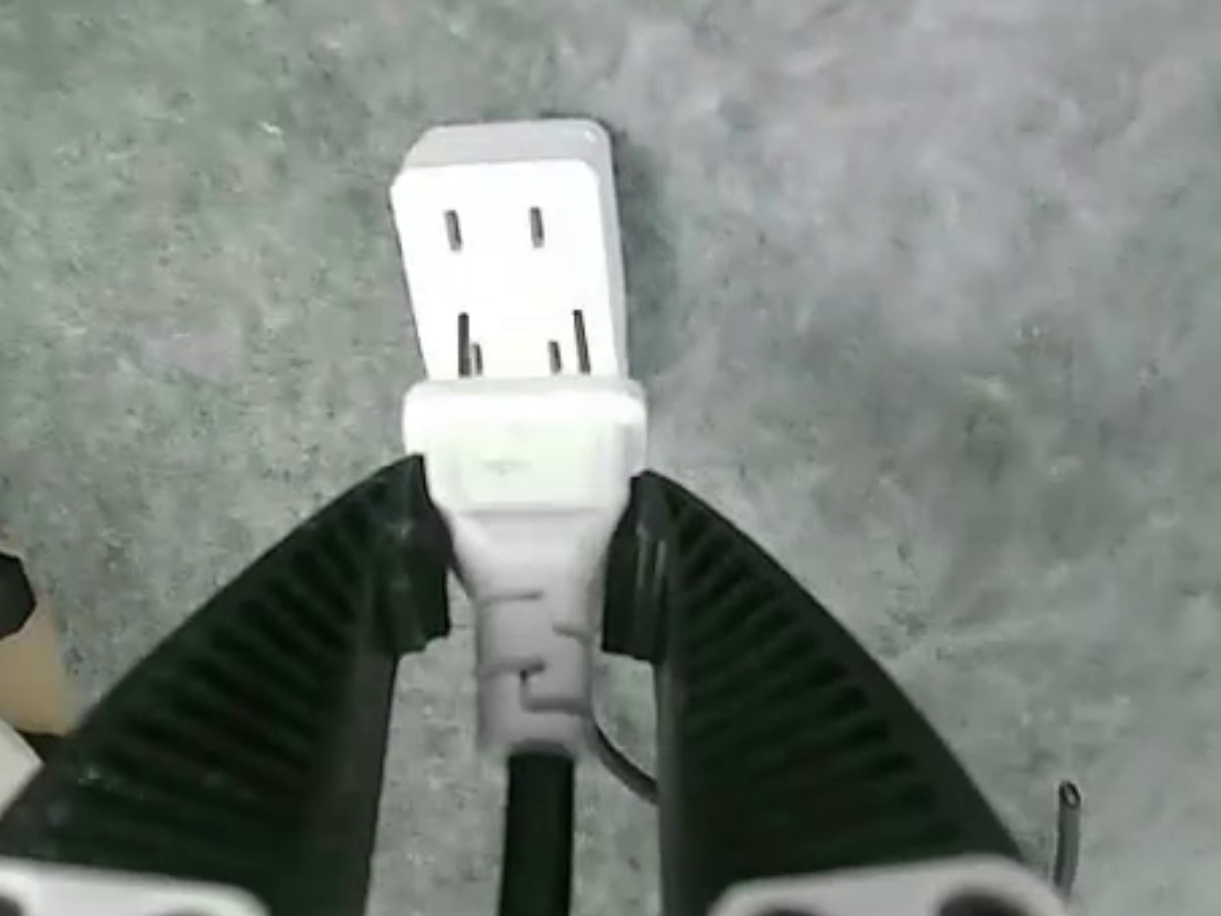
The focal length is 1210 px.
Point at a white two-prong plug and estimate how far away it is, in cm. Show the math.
Location: (524, 421)
Endpoints: (408, 445), (645, 432)
Span in the image = sqrt((645 - 408)**2 + (445 - 432)**2) = 237 px
Actual span ~ 2.3 cm
Depth = focal length * actual span / span in the image = 1210 * 2.3 / 237 = 11.7 cm
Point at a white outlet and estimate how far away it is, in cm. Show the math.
Location: (505, 206)
Endpoints: (406, 258), (618, 246)
Span in the image = sqrt((618 - 406)**2 + (258 - 246)**2) = 212 px
Actual span ~ 3.1 cm
Depth = focal length * actual span / span in the image = 1210 * 3.1 / 212 = 17.7 cm
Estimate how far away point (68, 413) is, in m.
0.218
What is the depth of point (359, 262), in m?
0.197
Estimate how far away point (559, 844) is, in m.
0.104
